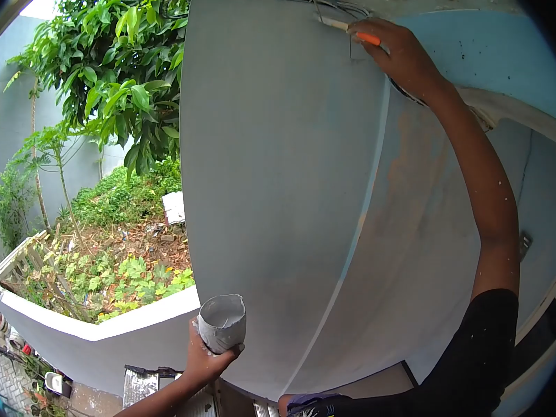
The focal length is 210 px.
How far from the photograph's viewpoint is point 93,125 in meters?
1.91

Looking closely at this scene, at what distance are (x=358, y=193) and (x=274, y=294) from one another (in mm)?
372

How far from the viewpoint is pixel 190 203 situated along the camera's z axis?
16.03 inches

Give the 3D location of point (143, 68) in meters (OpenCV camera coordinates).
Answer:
(-0.995, -1.075, 1.124)

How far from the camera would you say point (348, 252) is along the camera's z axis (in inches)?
22.38

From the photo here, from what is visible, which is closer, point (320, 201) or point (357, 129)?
point (357, 129)

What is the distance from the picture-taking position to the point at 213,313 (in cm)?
35.8

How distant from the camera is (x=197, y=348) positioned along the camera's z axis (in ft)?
1.00

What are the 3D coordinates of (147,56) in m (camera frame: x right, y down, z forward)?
(-0.865, -1.044, 0.971)

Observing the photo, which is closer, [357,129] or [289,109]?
[289,109]

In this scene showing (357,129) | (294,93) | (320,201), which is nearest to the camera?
(294,93)

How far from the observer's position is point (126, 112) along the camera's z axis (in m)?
0.95

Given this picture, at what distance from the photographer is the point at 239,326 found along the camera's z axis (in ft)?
1.02

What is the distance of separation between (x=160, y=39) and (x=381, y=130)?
1.62 meters

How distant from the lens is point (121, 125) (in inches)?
36.59

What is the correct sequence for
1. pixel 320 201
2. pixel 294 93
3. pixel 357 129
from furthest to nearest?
1. pixel 320 201
2. pixel 357 129
3. pixel 294 93

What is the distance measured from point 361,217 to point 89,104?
4.835ft

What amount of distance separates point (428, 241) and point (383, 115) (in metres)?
0.50

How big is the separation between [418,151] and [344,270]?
396mm

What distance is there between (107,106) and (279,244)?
1113 mm

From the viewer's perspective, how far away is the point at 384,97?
0.38m

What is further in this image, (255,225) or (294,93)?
(255,225)

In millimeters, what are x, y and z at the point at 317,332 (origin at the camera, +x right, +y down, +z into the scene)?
(169, 513, 770)
